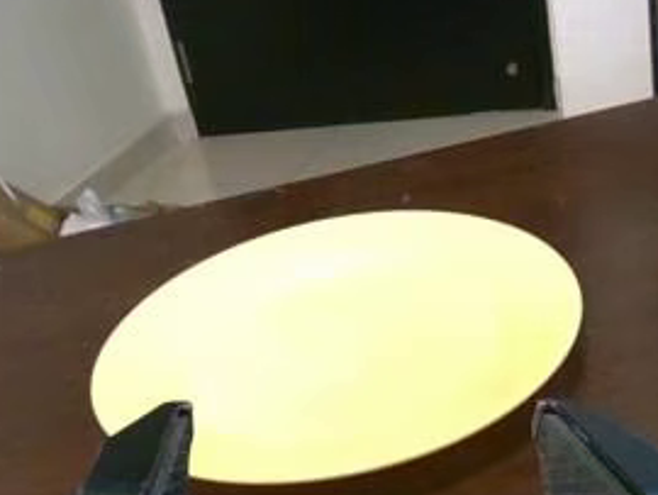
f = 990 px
1. Is point (115, 313) more distant from the camera than 0.9 m? True or false?
false
2. Which is farther away in this picture, point (166, 218) or point (629, 440)?
point (166, 218)
3. Estimate the distance between the camera and point (179, 418).
approximately 0.103 m
4. Between point (427, 413) and point (564, 210), which is nearer the lens?
point (427, 413)
5. depth from camera for point (249, 284)
approximately 0.495 m
6. Let me check the distance from point (179, 418) to point (427, 413).
approximately 0.274 m
7. What distance is there between point (564, 210) and point (629, 440)?
approximately 0.427 m
